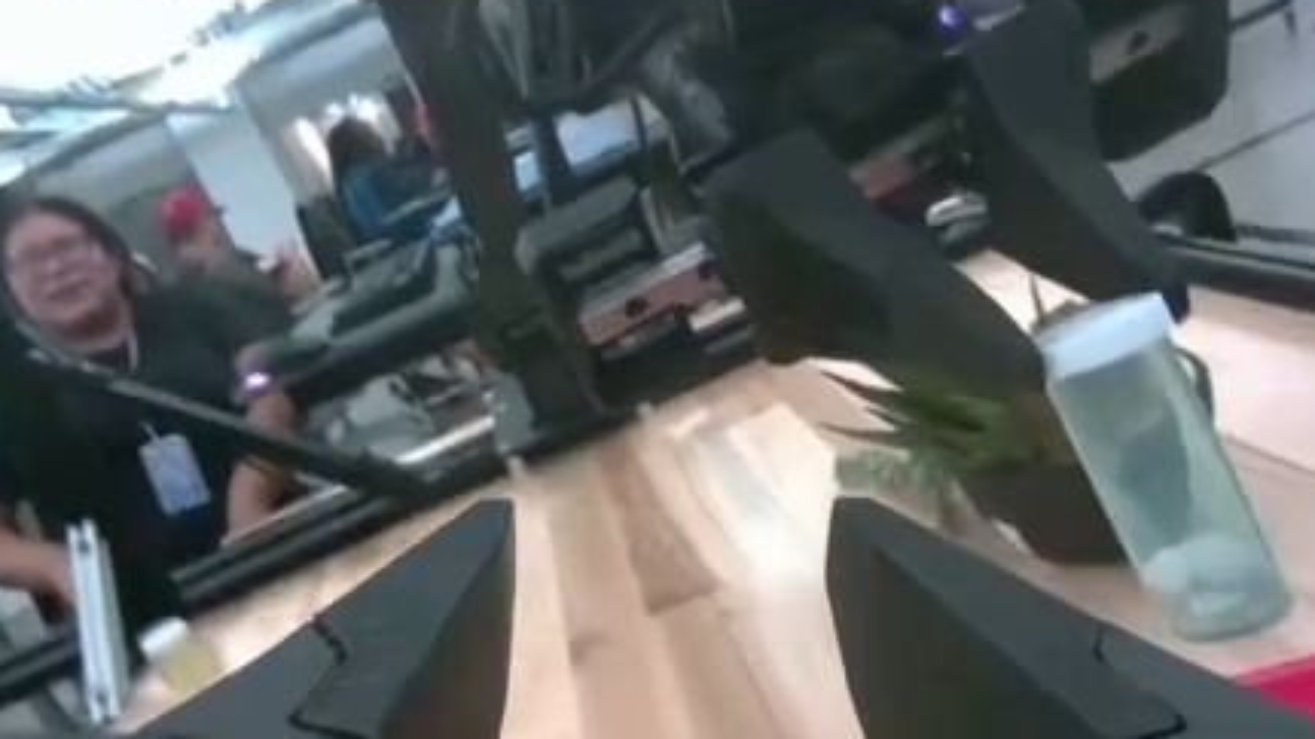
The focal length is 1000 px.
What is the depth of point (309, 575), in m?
0.773
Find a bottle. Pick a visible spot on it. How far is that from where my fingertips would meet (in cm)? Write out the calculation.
Where the fingertips would meet: pixel (675, 536), depth ≈ 10.9 cm
Bottle: pixel (1142, 474), depth ≈ 18.0 cm
Forward = object depth - fingertip depth = 18.0 - 10.9 = 7.1 cm
Right of the fingertips ≈ 9.2 cm
Down from the fingertips ≈ 0.1 cm
Distance = √(forward² + right² + down²) = √(7.1² + 9.2² + 0.1²) = 11.6 cm
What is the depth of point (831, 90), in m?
0.239
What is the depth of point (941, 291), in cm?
20.8
